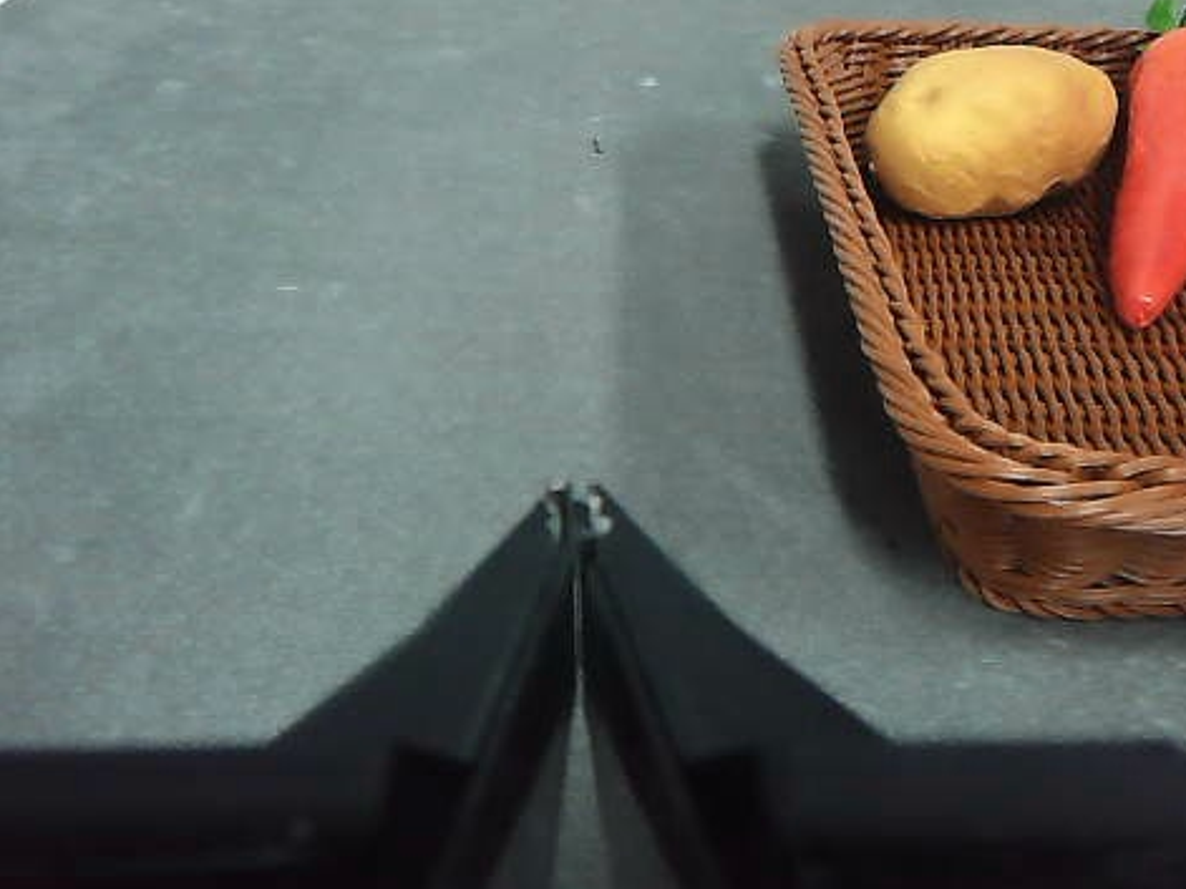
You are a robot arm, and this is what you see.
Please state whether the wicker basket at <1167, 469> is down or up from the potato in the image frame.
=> Down
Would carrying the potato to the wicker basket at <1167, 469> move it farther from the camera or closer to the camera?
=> Closer
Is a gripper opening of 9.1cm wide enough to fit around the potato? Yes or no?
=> Yes
